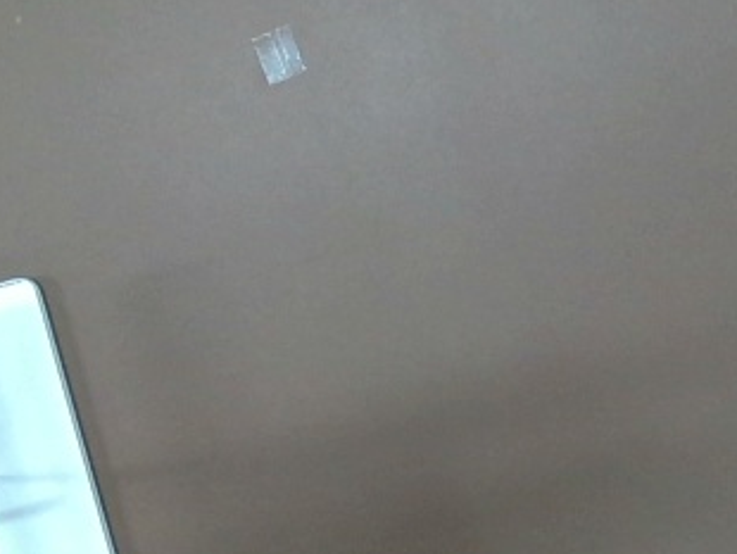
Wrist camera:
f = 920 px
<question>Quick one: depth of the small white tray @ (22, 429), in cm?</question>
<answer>Measured from the camera, the small white tray @ (22, 429) is 58.4 cm away.</answer>
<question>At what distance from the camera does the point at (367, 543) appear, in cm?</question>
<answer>The camera is separated from the point at (367, 543) by 58.0 cm.</answer>
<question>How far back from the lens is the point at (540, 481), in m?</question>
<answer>Seen from the camera, the point at (540, 481) lies at a depth of 0.571 m.</answer>
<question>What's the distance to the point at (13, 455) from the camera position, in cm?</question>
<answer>The range from the camera to the point at (13, 455) is 58.6 cm.</answer>
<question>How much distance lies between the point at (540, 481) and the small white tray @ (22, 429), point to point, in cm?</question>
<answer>From the point at (540, 481) to the small white tray @ (22, 429) it is 32.9 cm.</answer>
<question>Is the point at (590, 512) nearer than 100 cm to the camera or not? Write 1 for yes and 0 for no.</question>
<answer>1</answer>
